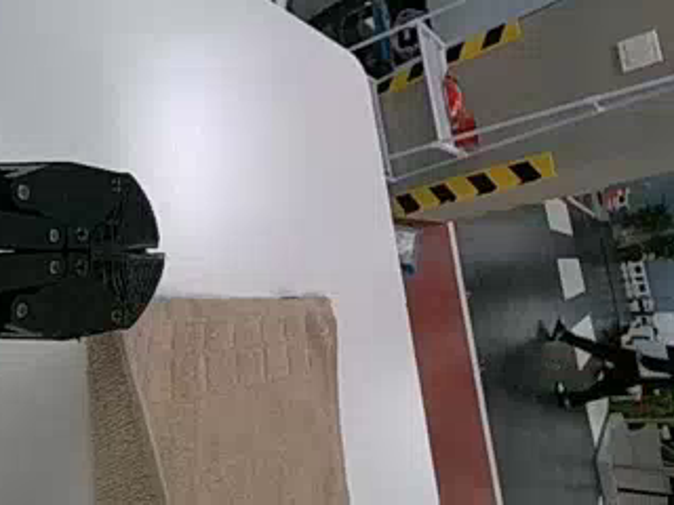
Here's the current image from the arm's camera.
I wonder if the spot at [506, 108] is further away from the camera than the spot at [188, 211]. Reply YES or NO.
YES
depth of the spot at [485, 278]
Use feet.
11.6 feet.
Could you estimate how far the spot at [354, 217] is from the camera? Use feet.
It's about 1.8 feet away.
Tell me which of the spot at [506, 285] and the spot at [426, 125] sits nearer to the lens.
the spot at [426, 125]
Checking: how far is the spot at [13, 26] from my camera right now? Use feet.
Maybe 0.9 feet.
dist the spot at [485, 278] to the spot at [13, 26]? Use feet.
My estimate is 11.6 feet.
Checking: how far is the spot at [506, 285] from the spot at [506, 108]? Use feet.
Best guess: 7.5 feet.
